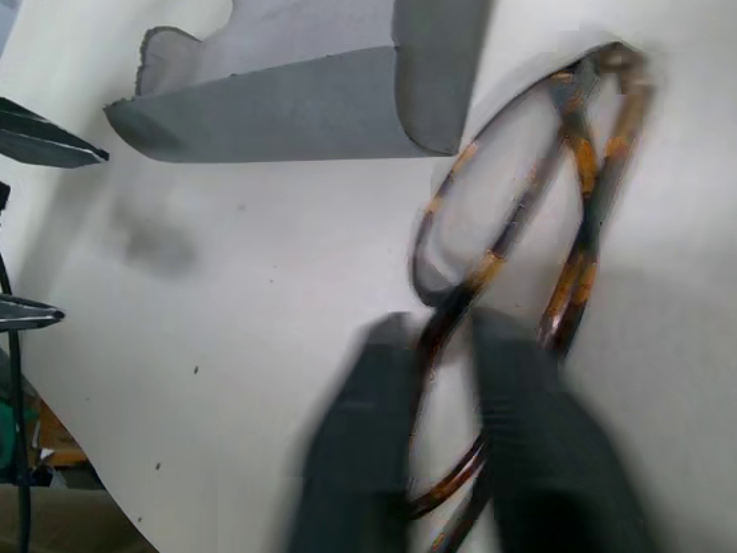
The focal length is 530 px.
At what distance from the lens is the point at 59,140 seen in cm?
17.7

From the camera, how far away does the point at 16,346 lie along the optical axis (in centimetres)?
30.2

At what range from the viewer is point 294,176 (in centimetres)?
17.0

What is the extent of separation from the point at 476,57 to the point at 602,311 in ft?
0.229

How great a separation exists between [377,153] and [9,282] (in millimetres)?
308

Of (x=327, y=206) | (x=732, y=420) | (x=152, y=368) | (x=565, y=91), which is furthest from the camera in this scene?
(x=152, y=368)

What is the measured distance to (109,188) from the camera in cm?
26.9

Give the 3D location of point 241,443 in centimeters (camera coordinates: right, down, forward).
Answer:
(-3.8, 5.1, 15.8)

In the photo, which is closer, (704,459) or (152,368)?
(704,459)

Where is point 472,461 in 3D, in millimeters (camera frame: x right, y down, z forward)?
(20, 35, 98)

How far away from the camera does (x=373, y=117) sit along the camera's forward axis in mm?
123

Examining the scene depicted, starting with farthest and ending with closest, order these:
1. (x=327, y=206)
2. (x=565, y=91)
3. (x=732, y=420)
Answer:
(x=327, y=206) > (x=565, y=91) > (x=732, y=420)

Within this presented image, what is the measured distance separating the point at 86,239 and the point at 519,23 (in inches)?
9.47

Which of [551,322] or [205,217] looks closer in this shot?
[551,322]

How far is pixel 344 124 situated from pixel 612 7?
64 mm

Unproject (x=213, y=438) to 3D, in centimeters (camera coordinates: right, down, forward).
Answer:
(-5.0, 5.2, 16.8)

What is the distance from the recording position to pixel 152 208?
234 mm

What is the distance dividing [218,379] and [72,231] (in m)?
0.173

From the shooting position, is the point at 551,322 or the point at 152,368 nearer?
the point at 551,322

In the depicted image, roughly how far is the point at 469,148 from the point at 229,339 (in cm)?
10.0

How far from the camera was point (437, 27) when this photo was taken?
0.118 metres

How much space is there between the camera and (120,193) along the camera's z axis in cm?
26.0

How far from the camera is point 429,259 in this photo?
0.411ft
